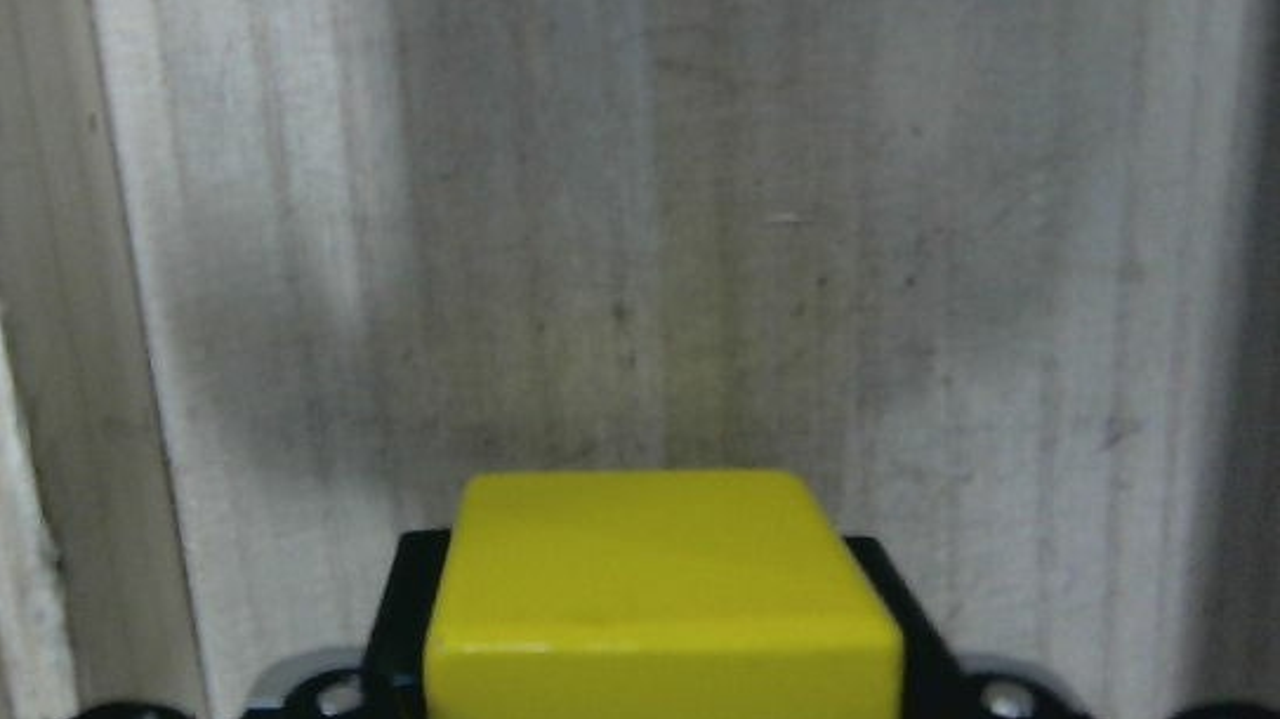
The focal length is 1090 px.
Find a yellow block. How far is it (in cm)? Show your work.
Location: (654, 640)
Edge pixels: (430, 638), (901, 638)
Size in pixels = 901 - 430 = 471 px
True size ≈ 5.0 cm
Distance from the camera = focal length × true size / size in pixels = 1090 × 5.0 / 471 = 11.6 cm
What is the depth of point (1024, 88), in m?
0.15
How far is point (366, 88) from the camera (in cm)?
15.2
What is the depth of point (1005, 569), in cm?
17.1
